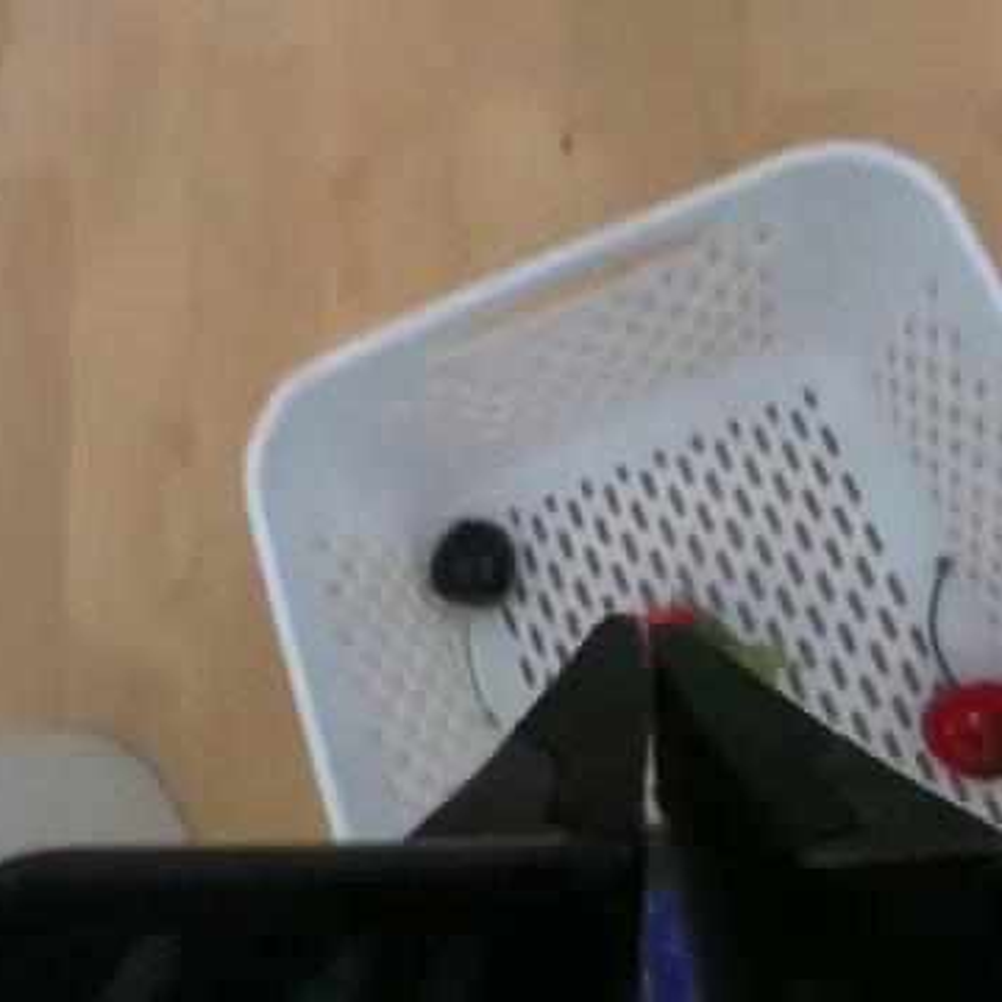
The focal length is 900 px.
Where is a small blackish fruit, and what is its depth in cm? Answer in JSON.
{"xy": [471, 566], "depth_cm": 24.3}
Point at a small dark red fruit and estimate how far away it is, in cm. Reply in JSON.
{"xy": [978, 727], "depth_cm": 21.4}
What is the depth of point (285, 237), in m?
0.291
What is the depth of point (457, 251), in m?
0.277
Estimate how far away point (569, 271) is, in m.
0.182
